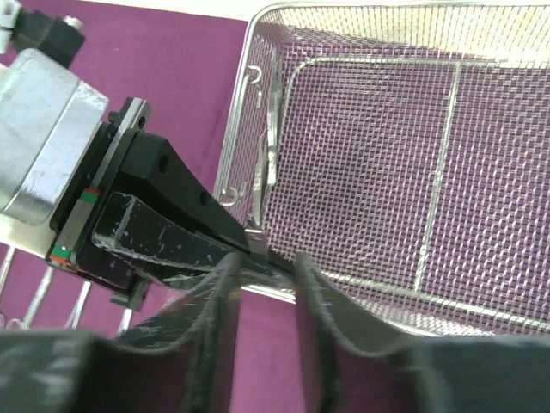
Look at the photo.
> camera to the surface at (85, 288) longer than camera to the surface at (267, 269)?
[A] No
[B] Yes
B
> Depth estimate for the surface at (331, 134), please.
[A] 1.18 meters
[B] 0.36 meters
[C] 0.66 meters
B
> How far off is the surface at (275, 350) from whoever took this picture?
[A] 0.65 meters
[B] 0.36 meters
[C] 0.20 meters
B
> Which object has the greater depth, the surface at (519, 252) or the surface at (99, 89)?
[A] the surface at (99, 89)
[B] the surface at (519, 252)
A
